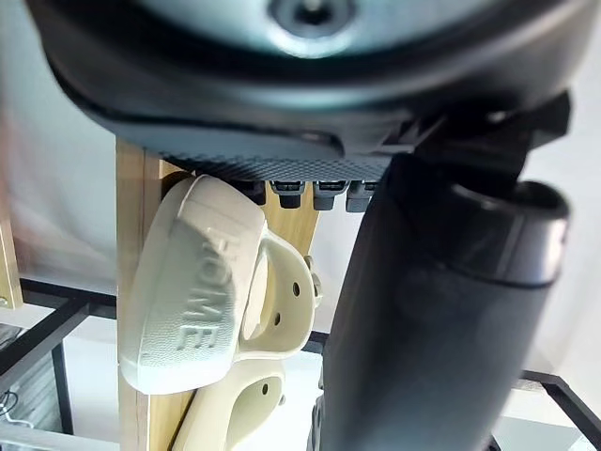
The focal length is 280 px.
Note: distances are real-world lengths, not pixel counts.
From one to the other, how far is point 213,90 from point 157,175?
4.9cm

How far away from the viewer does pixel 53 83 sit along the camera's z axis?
0.951 feet

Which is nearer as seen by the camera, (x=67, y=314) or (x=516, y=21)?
(x=516, y=21)

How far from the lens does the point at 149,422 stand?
0.123 metres

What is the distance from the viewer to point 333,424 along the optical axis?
0.216 feet

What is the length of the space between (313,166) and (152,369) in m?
0.083

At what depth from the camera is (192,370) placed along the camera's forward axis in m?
0.102

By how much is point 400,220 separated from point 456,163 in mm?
14

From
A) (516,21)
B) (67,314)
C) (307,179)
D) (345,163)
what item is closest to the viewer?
(516,21)

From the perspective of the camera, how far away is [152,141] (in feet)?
0.214

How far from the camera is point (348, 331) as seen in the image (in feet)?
0.204

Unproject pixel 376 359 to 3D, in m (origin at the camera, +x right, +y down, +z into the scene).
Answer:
(0.013, 0.023, 0.055)

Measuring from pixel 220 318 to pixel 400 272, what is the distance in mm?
73

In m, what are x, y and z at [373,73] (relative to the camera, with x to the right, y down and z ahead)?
(0.010, -0.027, 0.045)

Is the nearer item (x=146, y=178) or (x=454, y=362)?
(x=454, y=362)

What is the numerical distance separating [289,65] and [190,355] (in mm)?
97

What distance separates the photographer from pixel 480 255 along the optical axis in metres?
0.043

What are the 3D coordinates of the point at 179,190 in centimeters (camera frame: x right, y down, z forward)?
(-4.1, -1.6, 8.7)

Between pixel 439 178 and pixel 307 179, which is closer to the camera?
pixel 439 178

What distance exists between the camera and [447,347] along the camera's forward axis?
48 mm

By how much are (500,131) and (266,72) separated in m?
0.042

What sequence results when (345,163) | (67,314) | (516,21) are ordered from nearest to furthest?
(516,21) < (345,163) < (67,314)

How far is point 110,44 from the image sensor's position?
44 millimetres
